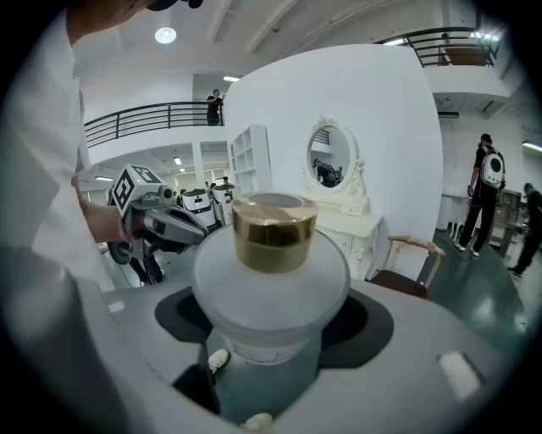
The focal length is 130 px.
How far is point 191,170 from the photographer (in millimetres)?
4317

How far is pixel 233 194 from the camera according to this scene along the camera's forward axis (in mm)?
2981

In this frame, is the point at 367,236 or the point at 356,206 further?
the point at 356,206

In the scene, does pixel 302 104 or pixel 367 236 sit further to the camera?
pixel 302 104

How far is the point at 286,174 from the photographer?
1.69 metres

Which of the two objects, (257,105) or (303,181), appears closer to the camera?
(303,181)

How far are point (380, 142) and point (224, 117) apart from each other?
439.0 centimetres

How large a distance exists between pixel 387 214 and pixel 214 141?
4.57 meters

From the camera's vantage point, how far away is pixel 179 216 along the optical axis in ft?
0.65

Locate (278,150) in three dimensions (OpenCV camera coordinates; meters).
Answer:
(0.094, -0.952, 1.709)

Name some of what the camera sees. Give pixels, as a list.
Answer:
- gold cap [273, 232]

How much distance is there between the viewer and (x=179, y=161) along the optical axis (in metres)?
4.09

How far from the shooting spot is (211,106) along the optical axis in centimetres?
329.3

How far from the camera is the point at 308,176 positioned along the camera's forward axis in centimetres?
132.3

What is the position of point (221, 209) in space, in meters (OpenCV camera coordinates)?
(-1.297, -0.182, 3.172)

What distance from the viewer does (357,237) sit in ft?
2.16

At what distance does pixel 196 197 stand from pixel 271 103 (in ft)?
8.10

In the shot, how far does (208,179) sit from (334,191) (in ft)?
15.29
